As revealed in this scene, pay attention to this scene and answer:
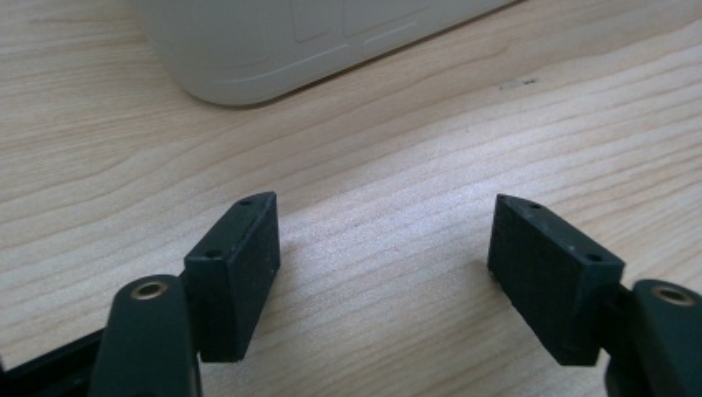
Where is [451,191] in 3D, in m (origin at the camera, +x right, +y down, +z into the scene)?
(0.033, -0.003, 0.120)

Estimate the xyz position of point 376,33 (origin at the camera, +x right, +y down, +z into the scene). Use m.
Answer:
(0.010, -0.062, 0.135)

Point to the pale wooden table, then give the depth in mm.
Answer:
(398, 156), 127 mm

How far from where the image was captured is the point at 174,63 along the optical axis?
121 mm

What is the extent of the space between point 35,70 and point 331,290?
15.2 cm

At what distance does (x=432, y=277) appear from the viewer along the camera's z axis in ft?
0.348

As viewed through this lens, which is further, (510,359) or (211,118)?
(211,118)

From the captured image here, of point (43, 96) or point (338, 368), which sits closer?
point (338, 368)

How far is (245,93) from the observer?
0.417ft

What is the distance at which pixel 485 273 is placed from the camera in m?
0.107

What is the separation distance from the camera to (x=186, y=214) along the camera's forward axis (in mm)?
115

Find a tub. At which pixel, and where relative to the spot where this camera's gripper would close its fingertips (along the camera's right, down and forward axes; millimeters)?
[307, 38], offset (-24, -61, 6)

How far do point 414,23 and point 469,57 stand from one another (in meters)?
0.029

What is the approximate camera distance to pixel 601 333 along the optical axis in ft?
0.213

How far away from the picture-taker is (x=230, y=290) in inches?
2.53

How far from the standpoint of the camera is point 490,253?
10.5 centimetres

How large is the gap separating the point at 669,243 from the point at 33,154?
21.4 centimetres

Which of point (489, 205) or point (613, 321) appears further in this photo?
point (489, 205)

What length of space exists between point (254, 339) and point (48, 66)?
0.143 metres
